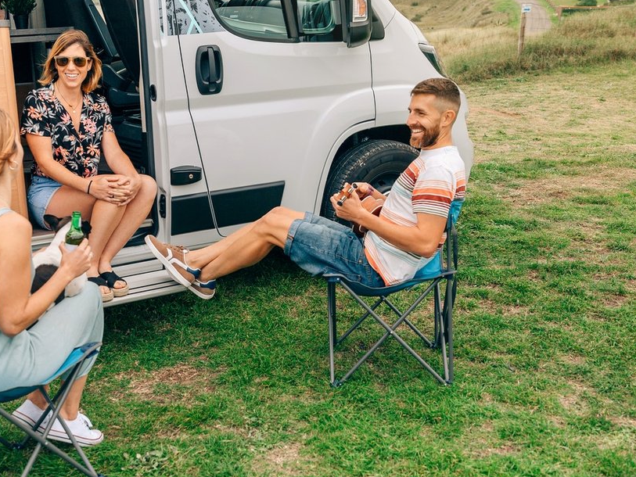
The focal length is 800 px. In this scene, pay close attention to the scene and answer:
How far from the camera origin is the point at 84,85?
3.95 meters

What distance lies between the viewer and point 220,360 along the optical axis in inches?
151

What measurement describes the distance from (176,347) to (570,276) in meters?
2.45

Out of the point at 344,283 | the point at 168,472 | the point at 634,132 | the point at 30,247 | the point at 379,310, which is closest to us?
the point at 30,247

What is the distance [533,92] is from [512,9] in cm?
1849

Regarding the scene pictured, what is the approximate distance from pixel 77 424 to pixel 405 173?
1725 mm

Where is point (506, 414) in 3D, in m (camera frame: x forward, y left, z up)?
(3.41, -0.76, -0.71)

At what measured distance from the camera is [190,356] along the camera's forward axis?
391 cm

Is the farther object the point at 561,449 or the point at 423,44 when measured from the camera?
the point at 423,44

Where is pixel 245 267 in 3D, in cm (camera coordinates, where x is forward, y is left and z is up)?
(472, 43, -17)

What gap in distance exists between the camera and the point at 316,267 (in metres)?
3.67

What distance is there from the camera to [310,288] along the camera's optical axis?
4.76 m

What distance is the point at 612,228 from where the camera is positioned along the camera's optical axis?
5.96 meters

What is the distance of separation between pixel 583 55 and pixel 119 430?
1350 cm

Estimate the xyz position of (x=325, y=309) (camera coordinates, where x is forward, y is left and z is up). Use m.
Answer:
(4.48, -0.04, -0.39)

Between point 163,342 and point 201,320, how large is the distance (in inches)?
12.8

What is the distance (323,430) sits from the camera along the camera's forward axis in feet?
10.6

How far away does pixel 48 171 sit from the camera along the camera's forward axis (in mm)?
3798

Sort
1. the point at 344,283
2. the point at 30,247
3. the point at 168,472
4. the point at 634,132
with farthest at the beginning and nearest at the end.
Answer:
1. the point at 634,132
2. the point at 344,283
3. the point at 168,472
4. the point at 30,247

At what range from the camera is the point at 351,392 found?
3.54 meters

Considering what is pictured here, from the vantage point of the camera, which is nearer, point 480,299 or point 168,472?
point 168,472

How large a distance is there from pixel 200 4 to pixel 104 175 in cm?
98

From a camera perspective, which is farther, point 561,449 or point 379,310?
point 379,310
